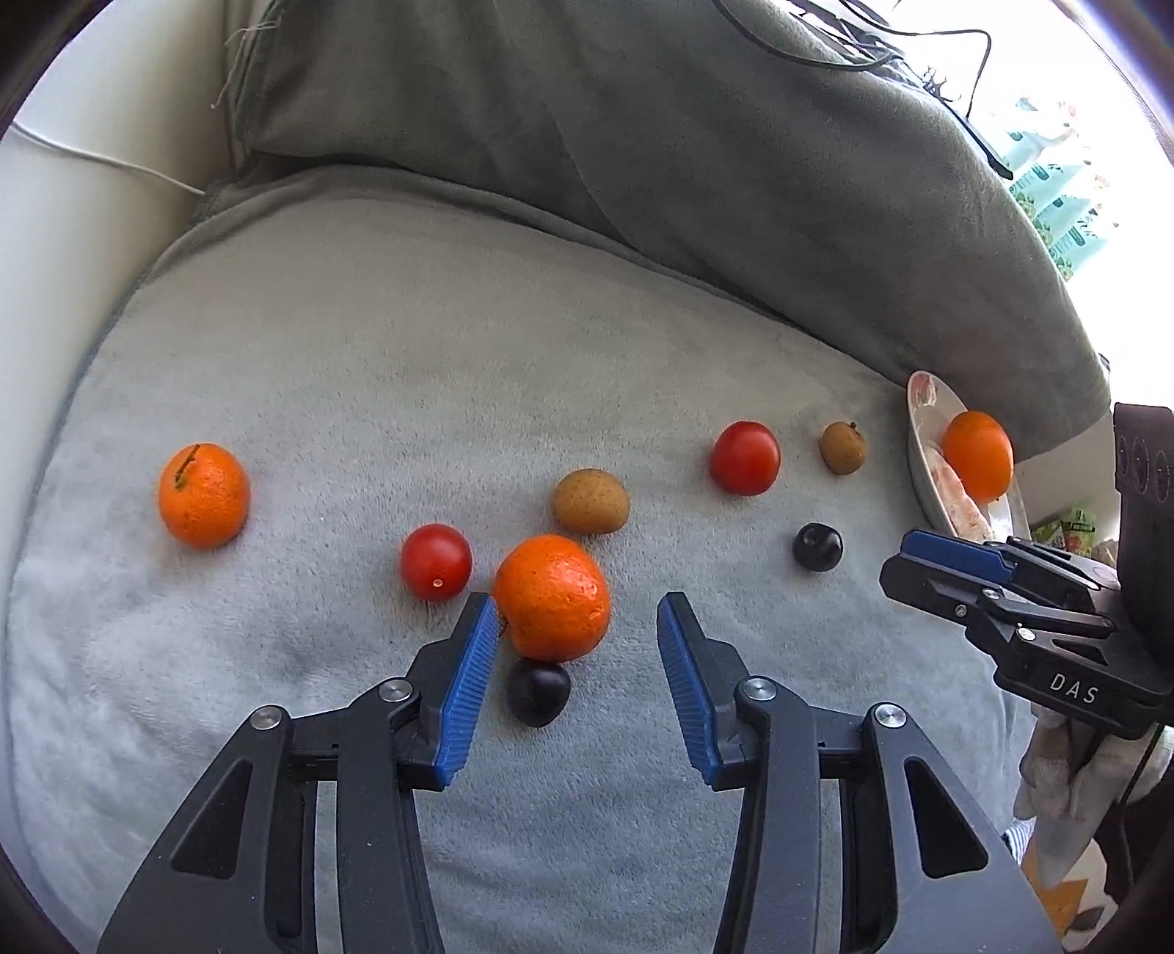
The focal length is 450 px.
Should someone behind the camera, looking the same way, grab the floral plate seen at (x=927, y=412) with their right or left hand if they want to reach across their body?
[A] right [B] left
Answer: [B]
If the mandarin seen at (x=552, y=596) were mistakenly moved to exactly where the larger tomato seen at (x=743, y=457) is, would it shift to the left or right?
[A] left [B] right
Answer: [B]
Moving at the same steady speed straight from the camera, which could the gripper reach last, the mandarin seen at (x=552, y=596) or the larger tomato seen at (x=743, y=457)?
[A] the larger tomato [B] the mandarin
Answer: [A]
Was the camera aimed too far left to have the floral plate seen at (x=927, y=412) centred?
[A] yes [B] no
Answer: [A]
